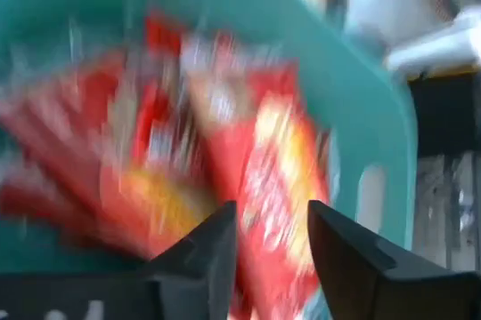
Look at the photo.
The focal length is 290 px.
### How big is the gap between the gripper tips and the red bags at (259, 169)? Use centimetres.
5.1

